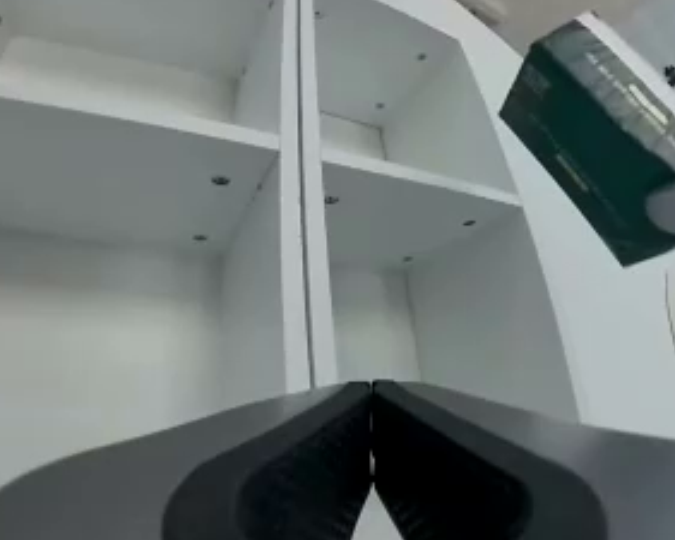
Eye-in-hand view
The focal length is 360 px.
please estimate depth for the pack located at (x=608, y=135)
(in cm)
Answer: 17.2
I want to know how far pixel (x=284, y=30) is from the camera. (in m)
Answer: 0.308
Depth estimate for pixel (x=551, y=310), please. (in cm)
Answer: 34.8
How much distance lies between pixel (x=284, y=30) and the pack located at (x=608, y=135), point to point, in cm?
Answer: 30.1
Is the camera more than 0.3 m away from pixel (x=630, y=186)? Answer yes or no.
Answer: no
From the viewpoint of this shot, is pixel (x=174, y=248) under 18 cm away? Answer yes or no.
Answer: no
